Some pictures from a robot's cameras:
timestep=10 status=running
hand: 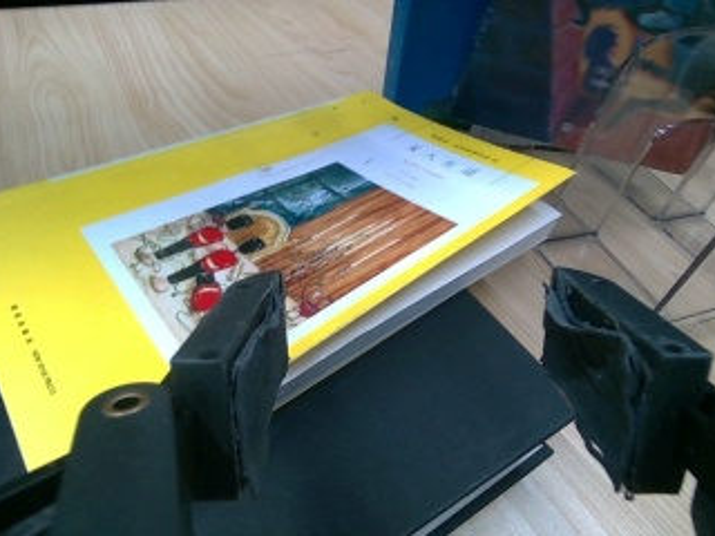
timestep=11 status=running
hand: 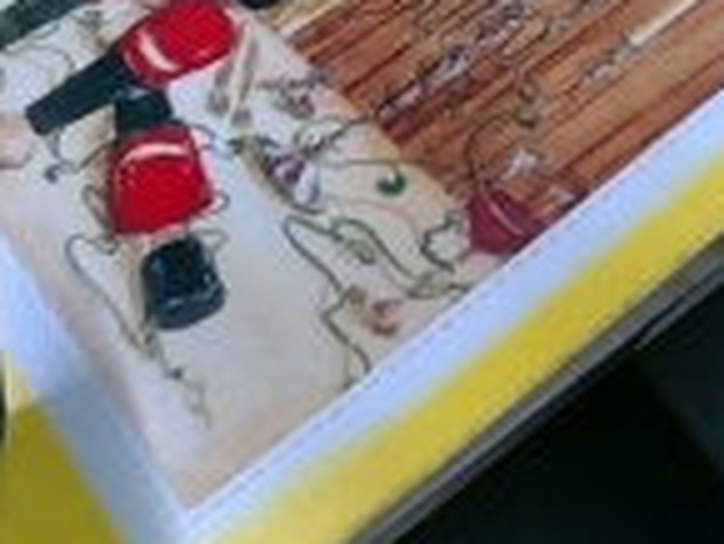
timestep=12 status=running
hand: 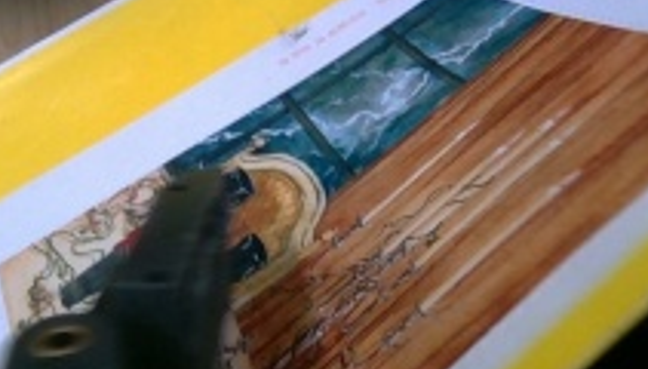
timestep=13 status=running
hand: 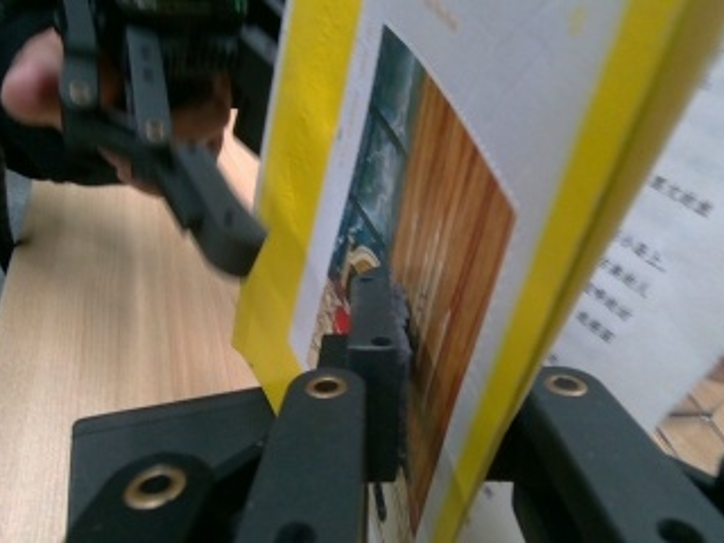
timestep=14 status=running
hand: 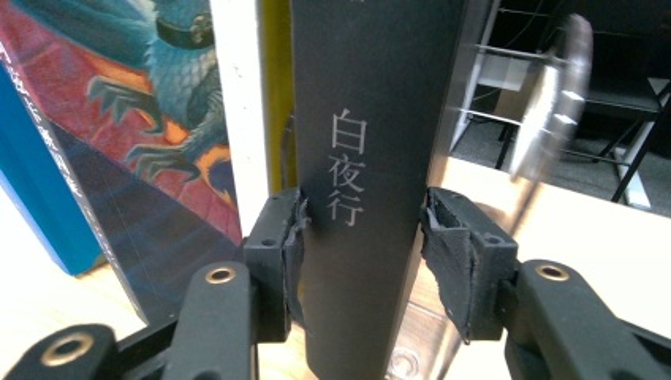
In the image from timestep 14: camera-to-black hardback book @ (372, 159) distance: 8.2 cm
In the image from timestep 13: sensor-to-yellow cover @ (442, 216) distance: 7.8 cm
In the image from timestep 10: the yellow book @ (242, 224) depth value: 19.9 cm
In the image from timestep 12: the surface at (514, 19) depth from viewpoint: 13.8 cm
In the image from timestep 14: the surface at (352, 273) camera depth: 10.4 cm
